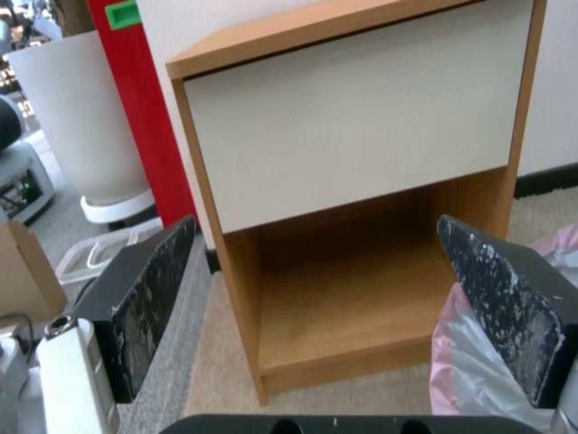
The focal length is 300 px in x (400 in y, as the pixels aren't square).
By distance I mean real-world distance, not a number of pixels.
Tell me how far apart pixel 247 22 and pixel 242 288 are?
1.253ft

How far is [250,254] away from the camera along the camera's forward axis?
54.6 cm

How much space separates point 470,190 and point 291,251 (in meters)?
0.364

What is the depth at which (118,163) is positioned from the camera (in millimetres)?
921

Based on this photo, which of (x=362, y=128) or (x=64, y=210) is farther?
(x=64, y=210)

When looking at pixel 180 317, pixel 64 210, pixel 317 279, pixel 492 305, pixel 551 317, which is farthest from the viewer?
pixel 64 210

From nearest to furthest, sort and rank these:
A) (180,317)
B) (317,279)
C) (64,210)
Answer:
(317,279) → (180,317) → (64,210)

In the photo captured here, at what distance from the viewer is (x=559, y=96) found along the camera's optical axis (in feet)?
2.166

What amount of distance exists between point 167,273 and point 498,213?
0.436 meters

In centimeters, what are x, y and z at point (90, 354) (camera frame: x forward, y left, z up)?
(6.6, 4.5, -2.3)

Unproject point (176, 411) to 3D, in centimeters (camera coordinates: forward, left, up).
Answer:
(53.7, 20.8, -26.7)

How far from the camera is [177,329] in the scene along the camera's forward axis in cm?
68.2

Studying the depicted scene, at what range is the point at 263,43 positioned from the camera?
0.278m

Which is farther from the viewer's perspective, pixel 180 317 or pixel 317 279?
pixel 180 317

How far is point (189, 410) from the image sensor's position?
534 mm

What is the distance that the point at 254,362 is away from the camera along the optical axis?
47.4cm

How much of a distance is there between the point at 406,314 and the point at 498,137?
260 mm

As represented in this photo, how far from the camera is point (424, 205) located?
0.651 m

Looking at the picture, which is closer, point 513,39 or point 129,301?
point 129,301

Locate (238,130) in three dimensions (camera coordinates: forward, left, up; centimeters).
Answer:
(31.6, 5.4, 6.9)

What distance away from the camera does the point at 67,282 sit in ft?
2.917

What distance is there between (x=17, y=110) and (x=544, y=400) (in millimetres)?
1636

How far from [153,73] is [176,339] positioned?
0.489 meters
